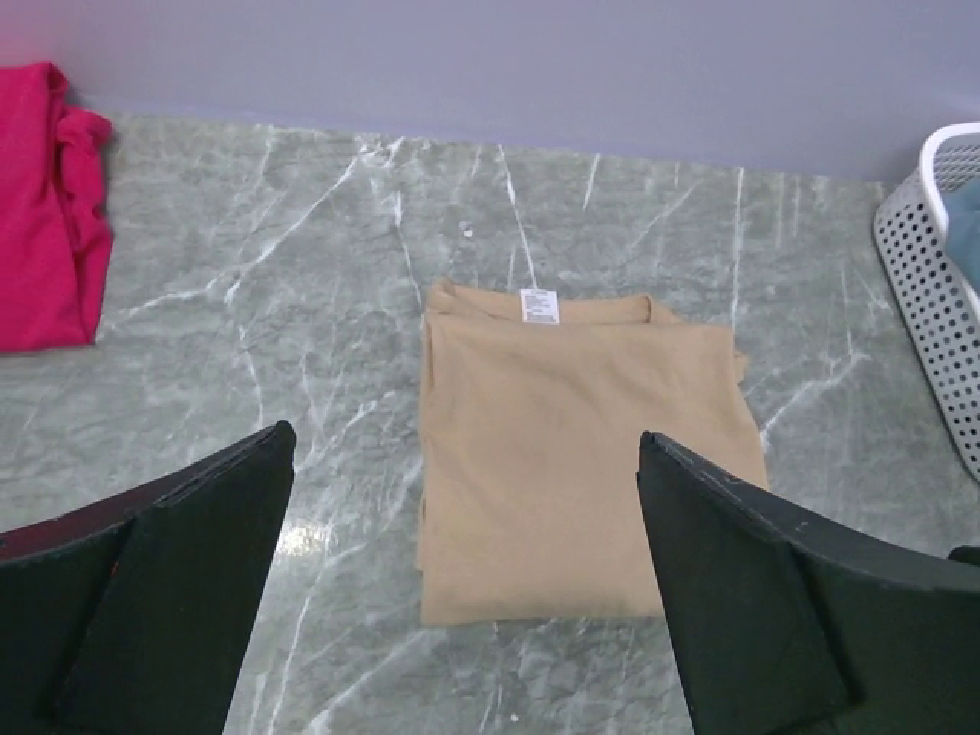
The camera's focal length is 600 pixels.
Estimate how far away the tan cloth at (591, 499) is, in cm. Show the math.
True size ≈ 23.9 cm
Edges: (590, 616), (595, 300)
Size in the image = √((595 - 590)² + (616 - 300)²) = 316 px
Depth = focal length × true size / size in the image = 600 × 23.9 / 316 = 45.4 cm
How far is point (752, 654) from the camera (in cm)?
8.5
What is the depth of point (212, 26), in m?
0.404
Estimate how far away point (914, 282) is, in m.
0.533
